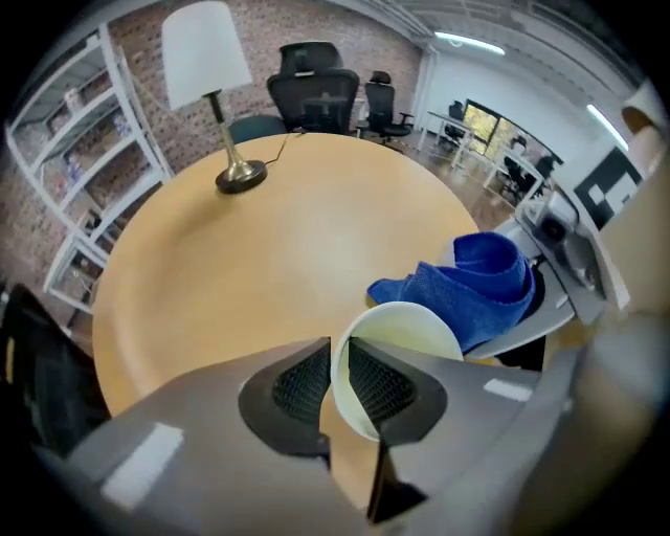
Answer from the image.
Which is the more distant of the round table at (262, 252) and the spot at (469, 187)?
the spot at (469, 187)
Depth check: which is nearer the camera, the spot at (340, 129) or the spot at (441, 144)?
the spot at (340, 129)
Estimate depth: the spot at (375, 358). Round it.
about 8 cm
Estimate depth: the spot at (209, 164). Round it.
about 41 cm
